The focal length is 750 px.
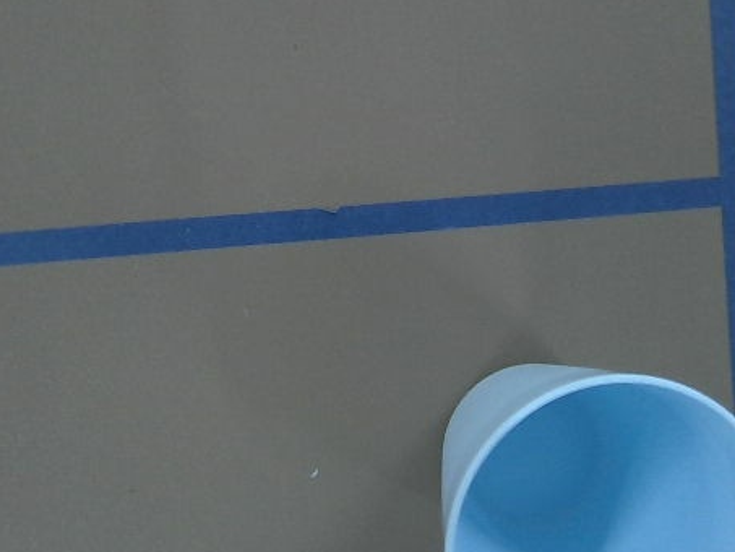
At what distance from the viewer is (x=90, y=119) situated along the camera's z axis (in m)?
0.234

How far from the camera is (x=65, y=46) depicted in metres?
0.232

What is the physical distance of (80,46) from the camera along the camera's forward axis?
23.2cm

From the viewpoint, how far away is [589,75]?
23.8cm

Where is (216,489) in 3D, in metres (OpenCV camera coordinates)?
(-0.047, 0.067, 0.243)

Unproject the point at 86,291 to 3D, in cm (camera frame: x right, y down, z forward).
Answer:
(-8.5, 0.5, 23.8)

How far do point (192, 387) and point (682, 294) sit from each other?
162mm

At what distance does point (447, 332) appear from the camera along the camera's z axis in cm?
24.2

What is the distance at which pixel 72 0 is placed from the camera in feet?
0.759

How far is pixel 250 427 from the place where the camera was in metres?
0.242

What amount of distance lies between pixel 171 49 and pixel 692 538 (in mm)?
203

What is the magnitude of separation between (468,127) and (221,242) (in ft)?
0.281

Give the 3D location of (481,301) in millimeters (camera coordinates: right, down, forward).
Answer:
(37, 8, 242)

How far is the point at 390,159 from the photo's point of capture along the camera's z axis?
238mm

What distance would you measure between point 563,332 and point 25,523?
179 mm

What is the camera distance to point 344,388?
0.242 m

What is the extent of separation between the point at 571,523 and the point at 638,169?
4.51 inches

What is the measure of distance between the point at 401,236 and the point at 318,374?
51 millimetres
